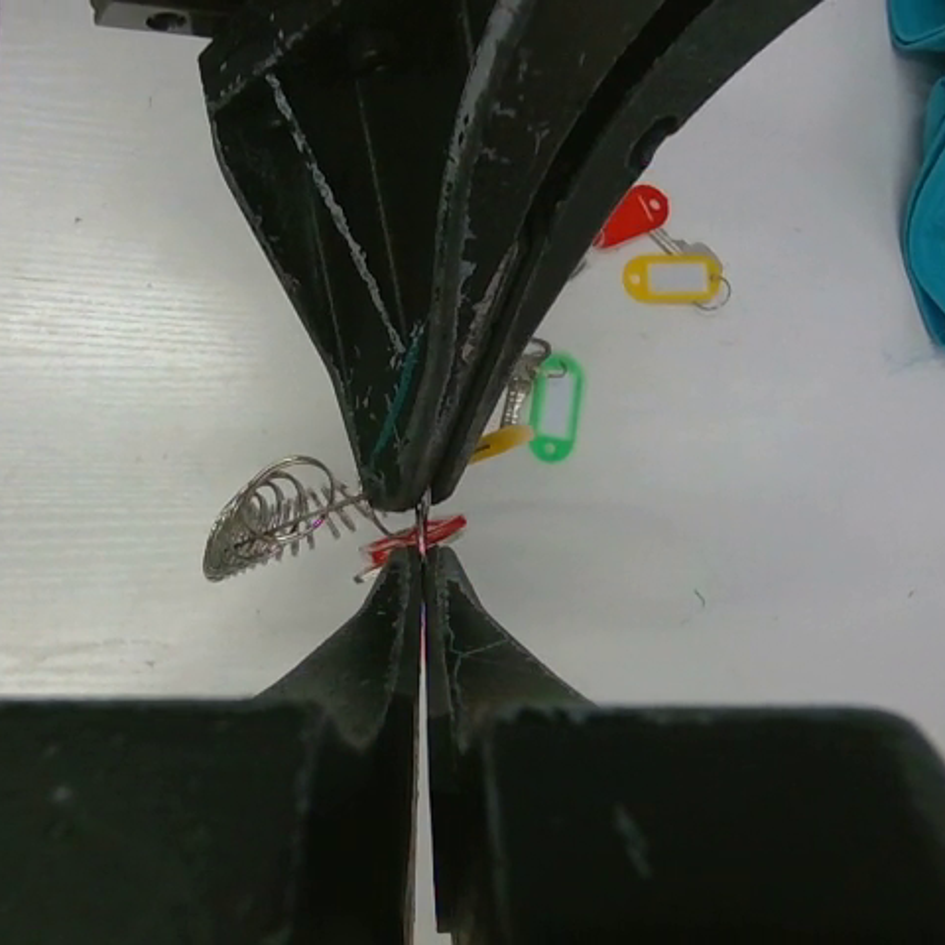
1. Which sideways error, right or left from the camera's view, does the gripper have when the green-tagged key near column 560, row 384 is the reference?
left
2. Assuming grippers parked at each side edge of the image and the closer one picks things up, will the left gripper pick up the red tag near column 642, row 211?
no
3. In which direction, left or right, would the red tag near column 642, row 211 travel across the frame if it were brought toward the middle?
left
